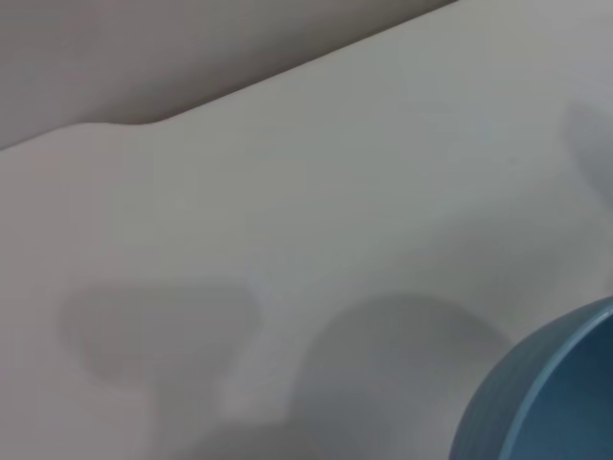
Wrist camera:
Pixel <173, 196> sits 35.6 cm from the camera.
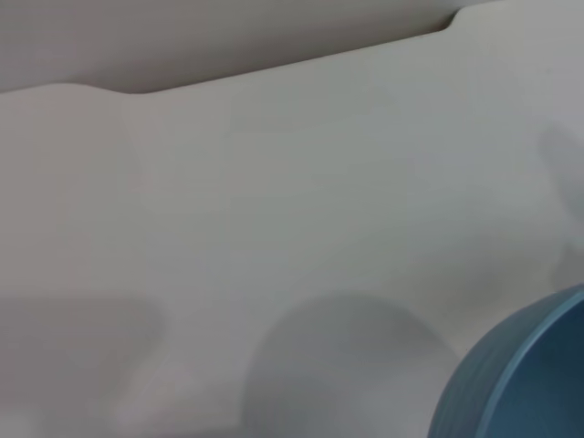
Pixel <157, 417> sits 26.4 cm from the camera.
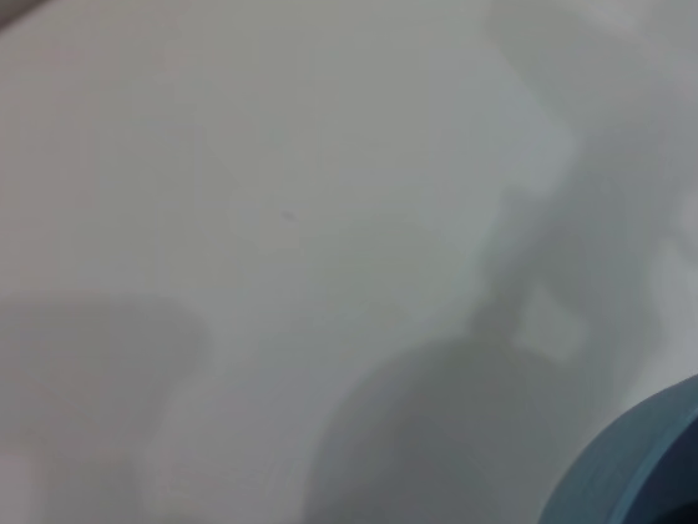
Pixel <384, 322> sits 29.5 cm from the camera.
